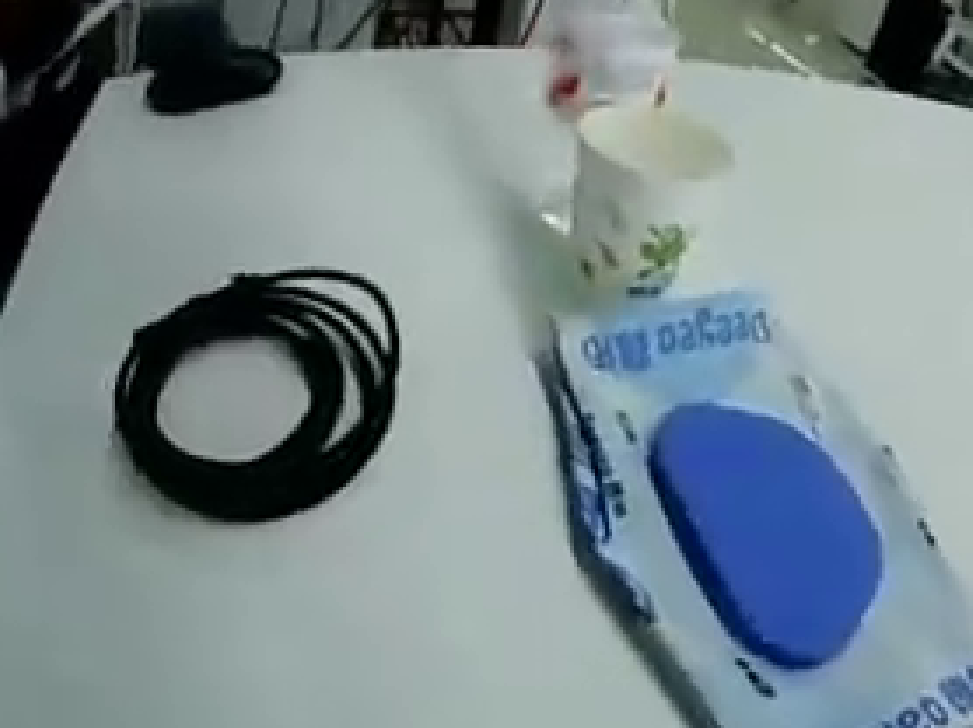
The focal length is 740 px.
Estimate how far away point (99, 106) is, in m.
0.410
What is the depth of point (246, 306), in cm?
27.8
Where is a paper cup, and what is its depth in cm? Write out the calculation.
Location: (656, 166)
Opposite edges: (574, 194), (713, 205)
Span in pixels = √((713 - 574)² + (205 - 194)²) = 139 px
Actual span ≈ 6.0 cm
Depth = focal length × actual span / span in pixels = 740 × 6.0 / 139 = 31.9 cm
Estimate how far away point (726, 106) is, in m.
0.568
